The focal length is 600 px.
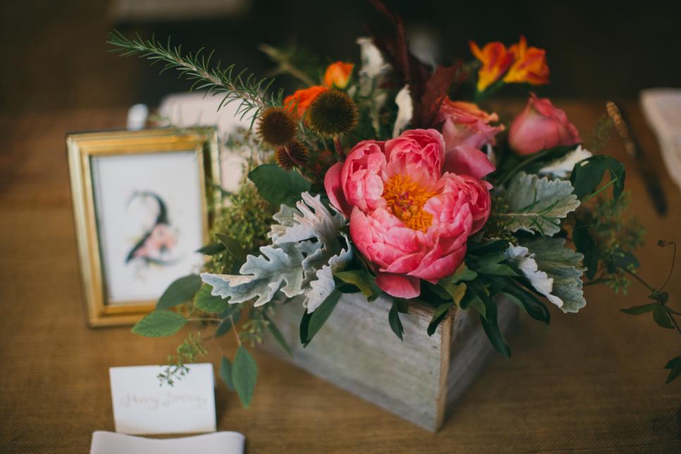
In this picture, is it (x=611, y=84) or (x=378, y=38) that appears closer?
(x=378, y=38)

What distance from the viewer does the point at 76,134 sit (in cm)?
80

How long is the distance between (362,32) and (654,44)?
1.31 m

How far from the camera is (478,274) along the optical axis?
24.0 inches

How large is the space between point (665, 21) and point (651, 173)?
221 cm

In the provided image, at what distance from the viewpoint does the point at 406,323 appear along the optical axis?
2.10 feet

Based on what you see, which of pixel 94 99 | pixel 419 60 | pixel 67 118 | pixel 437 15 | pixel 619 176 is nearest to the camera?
pixel 619 176

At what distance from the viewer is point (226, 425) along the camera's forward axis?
2.38 feet

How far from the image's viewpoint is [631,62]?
2.61 metres

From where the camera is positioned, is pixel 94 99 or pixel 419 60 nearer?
pixel 419 60

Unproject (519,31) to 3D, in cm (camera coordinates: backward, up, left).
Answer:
(-277, 90, -82)

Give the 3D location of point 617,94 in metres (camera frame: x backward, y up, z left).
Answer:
(-2.44, 0.53, -1.11)

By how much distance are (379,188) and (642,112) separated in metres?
0.92

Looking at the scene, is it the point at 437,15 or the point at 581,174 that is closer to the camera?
the point at 581,174

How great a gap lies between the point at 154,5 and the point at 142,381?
1899mm

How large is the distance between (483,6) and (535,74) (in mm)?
2413

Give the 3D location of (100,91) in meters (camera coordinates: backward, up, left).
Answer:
(-2.47, 0.55, 0.98)

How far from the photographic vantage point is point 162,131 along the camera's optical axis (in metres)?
0.82

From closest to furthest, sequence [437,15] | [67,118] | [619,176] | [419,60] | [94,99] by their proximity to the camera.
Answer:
1. [619,176]
2. [419,60]
3. [67,118]
4. [94,99]
5. [437,15]

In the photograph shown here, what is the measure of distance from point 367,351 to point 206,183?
325 millimetres

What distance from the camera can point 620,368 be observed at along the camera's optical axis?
2.60ft

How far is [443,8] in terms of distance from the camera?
9.60 ft

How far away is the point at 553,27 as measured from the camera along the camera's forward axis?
2.81 meters
